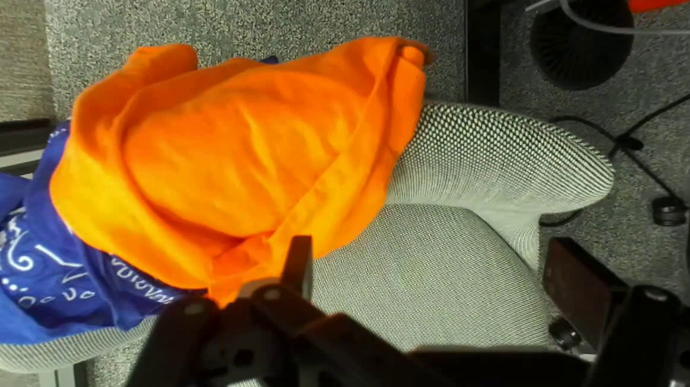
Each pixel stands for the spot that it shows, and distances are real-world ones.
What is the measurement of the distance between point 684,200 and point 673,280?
8.20 inches

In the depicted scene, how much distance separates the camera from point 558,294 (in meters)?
0.151

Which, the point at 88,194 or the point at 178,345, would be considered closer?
the point at 178,345

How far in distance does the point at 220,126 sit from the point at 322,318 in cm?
11.6

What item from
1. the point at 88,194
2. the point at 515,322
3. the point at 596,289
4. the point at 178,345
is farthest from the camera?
the point at 515,322

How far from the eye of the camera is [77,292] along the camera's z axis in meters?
0.238

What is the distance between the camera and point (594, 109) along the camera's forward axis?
3.246 ft

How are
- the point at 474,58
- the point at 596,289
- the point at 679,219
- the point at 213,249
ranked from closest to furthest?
the point at 596,289 → the point at 213,249 → the point at 474,58 → the point at 679,219

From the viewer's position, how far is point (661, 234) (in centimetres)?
106.1

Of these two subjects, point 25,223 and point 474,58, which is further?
point 474,58

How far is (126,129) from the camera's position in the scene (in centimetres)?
19.3

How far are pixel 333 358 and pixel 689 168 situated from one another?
1.250m

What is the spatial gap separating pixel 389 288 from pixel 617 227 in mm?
762

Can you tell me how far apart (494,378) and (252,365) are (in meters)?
0.062

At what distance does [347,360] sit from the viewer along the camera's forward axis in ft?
0.277

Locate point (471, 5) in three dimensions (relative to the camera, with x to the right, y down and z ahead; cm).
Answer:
(25.5, -37.8, 87.0)

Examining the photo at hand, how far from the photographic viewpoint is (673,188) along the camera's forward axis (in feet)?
3.398

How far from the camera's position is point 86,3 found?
953mm

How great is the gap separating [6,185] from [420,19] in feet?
2.900

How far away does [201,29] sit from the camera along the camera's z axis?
971 mm

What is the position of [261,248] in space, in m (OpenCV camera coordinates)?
(-0.041, 0.027, 0.215)

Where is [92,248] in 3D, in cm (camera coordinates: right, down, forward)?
(-11.6, 2.5, 20.2)

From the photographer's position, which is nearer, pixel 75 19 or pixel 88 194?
pixel 88 194
